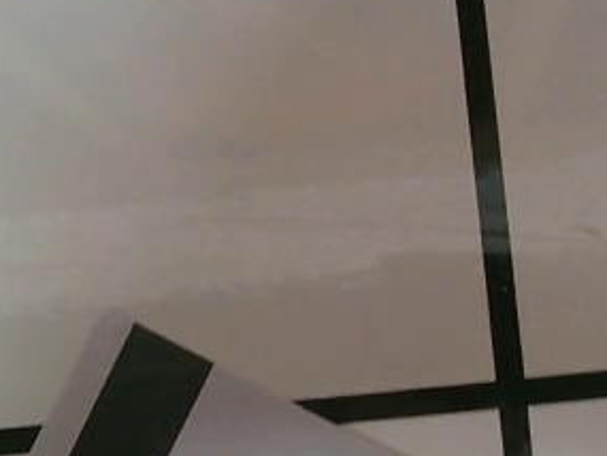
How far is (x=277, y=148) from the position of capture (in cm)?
12.1

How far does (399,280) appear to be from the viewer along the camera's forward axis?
0.383ft

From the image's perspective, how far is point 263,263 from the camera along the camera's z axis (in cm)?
11.9

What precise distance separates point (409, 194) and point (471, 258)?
0.012m

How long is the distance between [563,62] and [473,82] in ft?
0.042

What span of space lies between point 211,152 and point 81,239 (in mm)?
22

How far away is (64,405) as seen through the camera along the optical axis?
121mm

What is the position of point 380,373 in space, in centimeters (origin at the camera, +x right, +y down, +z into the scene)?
(1.1, 2.0, 11.5)

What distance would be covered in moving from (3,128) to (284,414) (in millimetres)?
58

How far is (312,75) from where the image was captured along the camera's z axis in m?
0.122

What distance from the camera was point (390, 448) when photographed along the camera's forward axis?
0.114 meters

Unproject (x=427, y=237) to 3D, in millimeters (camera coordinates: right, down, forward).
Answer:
(17, 1, 117)

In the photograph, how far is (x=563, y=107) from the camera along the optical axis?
11.7 centimetres

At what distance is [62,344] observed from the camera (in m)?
0.122

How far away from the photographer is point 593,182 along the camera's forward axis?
0.115m

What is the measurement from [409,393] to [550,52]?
0.051m

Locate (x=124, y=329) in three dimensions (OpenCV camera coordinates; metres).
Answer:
(-0.025, 0.015, 0.121)
